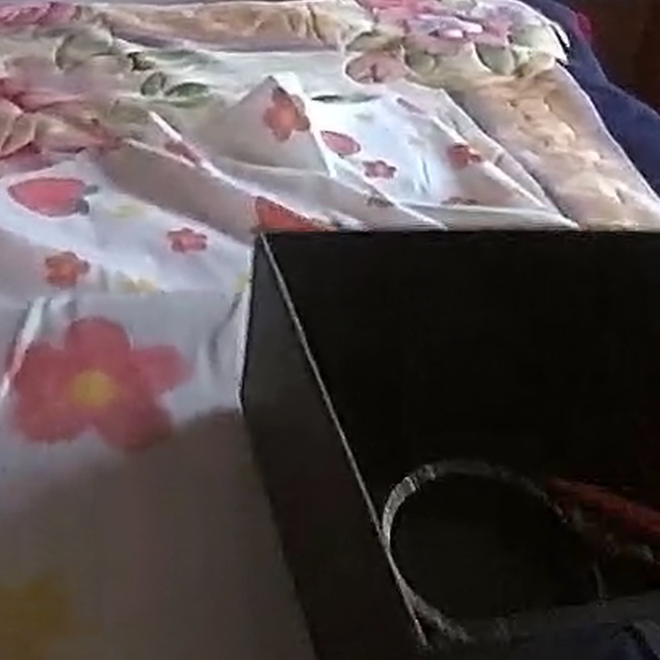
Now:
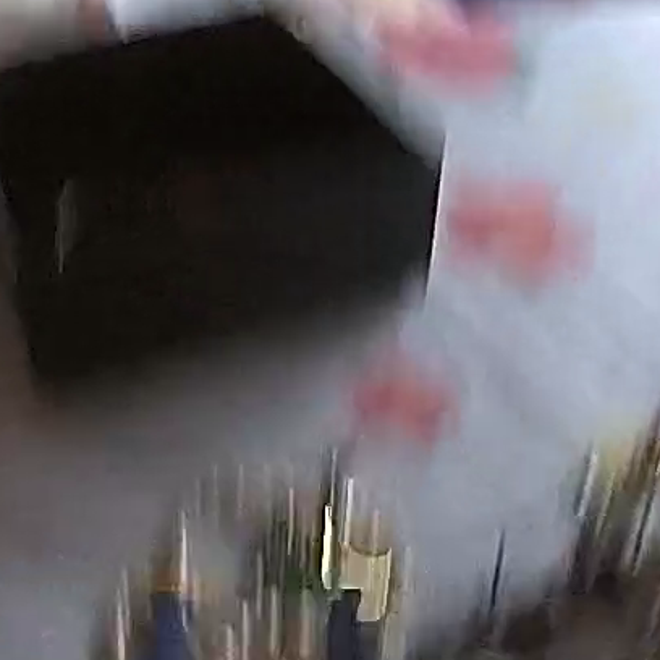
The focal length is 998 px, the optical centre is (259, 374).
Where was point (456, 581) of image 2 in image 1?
out of view
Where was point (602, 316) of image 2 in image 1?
out of view
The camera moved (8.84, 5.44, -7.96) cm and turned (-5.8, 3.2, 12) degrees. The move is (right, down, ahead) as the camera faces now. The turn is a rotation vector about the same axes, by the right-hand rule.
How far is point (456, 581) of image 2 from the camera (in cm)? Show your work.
In image 1: out of view, so can't triangulate
Estimated depth ~ 24.4 cm
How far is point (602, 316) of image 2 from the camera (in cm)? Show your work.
In image 1: out of view, so can't triangulate
Estimated depth ~ 31.7 cm
